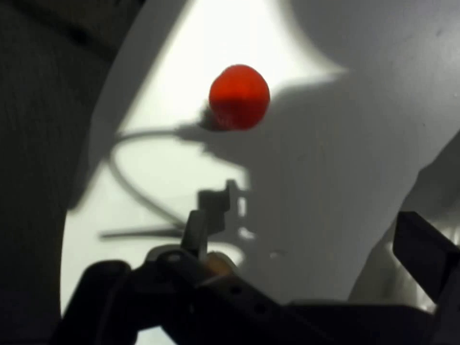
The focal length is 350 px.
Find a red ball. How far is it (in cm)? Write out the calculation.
Pixel: (239, 95)
Endpoints: (239, 64), (239, 129)
Apparent span = 129 − 64 = 65 px
Physical span ≈ 4.4 cm
Depth = focal length × physical span / apparent span = 350 × 4.4 / 65 = 23.7 cm
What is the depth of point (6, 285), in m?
1.23
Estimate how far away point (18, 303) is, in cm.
124.5
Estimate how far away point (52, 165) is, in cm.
112.0
